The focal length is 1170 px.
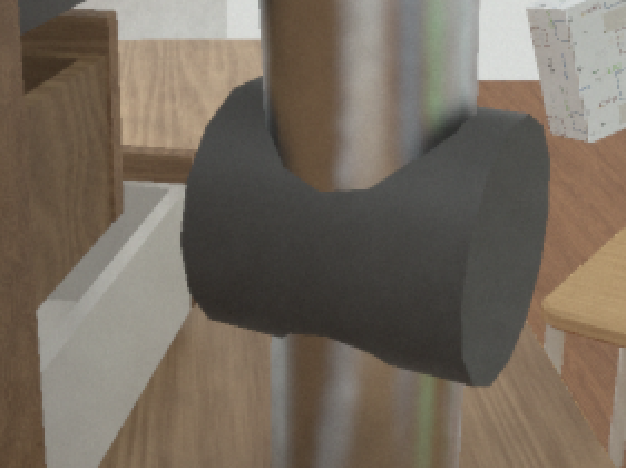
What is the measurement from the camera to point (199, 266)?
0.36 metres

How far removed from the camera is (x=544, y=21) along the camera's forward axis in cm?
75.9

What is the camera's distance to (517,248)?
0.37 m

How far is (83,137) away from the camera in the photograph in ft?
1.53

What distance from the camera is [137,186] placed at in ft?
2.10

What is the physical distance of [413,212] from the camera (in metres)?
0.33

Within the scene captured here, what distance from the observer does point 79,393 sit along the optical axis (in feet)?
1.60

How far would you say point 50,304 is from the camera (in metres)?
0.67
